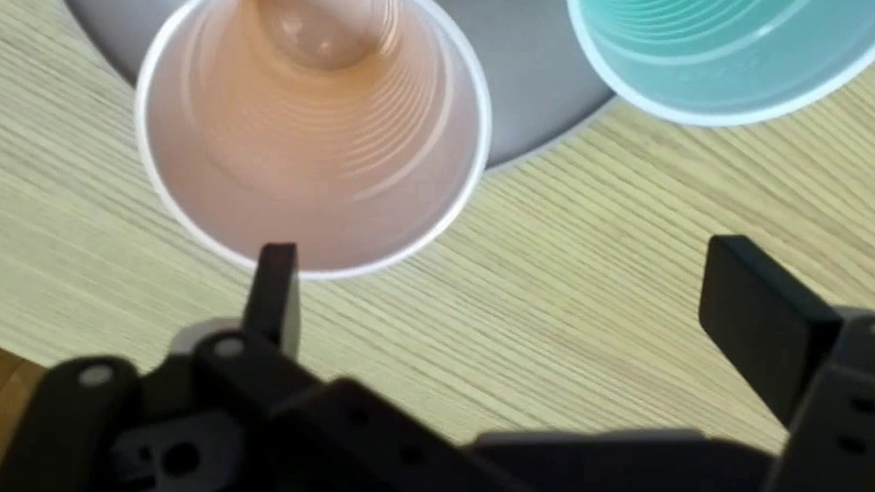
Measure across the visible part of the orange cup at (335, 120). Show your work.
Physical span ≈ 9.1 cm
Opposite edges: (141, 74), (487, 157)
Span in pixels = √((487 − 141)² + (157 − 74)²) = 356 px
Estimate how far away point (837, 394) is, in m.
0.10
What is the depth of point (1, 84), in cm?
32.6
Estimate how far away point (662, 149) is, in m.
0.34
